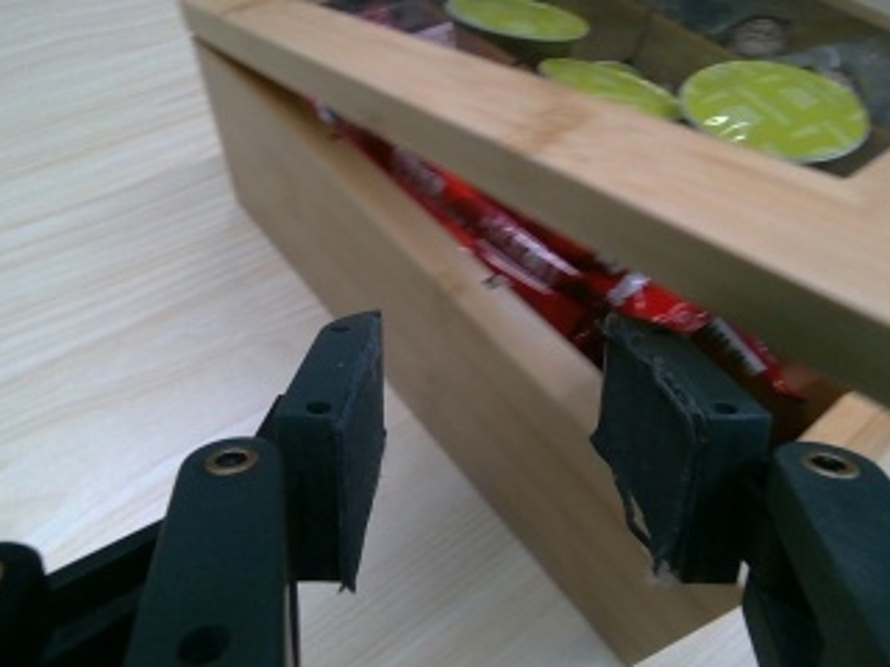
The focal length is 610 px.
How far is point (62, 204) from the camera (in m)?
0.261
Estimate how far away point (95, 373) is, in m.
0.210
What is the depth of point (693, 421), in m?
0.071
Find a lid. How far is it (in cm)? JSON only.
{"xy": [763, 104], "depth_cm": 18.1}
